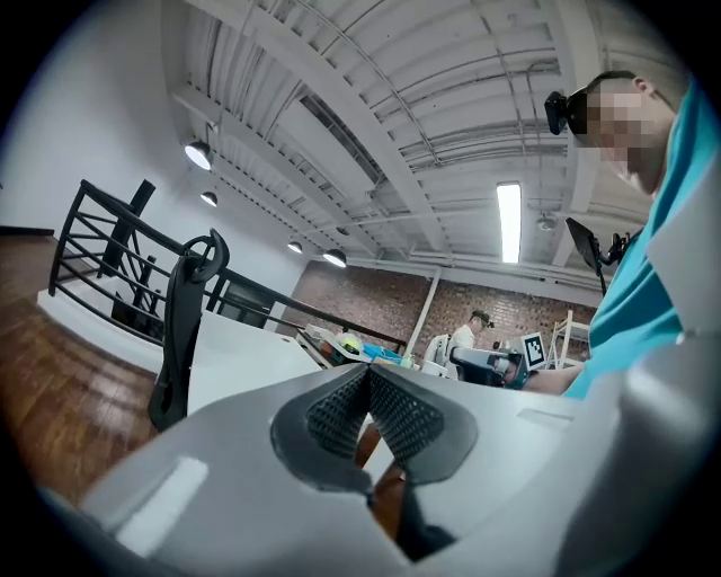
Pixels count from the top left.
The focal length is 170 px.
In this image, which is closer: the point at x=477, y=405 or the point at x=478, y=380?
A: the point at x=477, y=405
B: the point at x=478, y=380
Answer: A
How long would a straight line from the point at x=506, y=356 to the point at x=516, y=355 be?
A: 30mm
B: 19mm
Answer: B
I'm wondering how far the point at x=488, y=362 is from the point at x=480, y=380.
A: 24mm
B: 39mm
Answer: B
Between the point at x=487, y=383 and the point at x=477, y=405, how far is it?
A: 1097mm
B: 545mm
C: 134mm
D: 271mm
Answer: D
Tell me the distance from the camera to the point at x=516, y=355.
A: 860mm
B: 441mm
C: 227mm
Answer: C
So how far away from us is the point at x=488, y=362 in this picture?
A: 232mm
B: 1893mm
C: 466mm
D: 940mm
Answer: A
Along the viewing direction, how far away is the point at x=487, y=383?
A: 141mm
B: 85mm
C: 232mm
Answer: C
